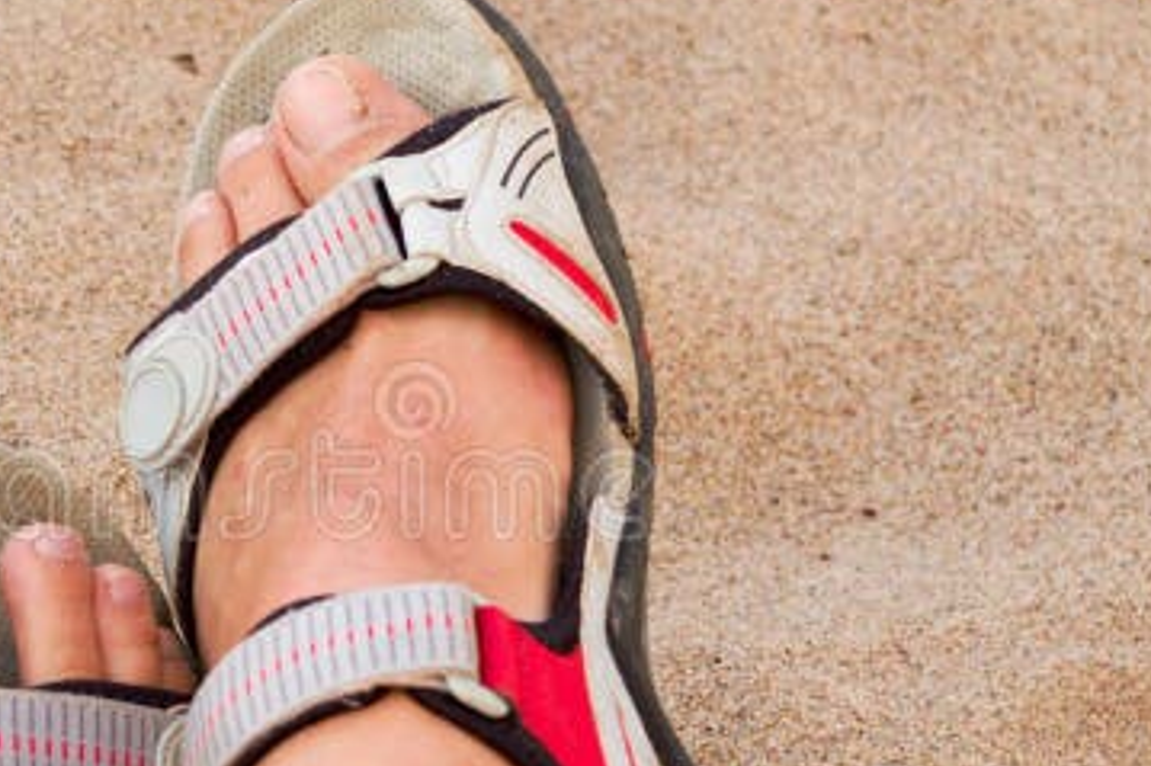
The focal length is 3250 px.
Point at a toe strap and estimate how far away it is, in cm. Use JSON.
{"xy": [357, 261], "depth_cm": 76.2}
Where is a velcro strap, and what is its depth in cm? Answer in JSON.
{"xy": [312, 684], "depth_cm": 66.4}
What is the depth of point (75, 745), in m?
0.732
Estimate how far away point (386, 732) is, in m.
0.656
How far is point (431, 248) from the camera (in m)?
0.756
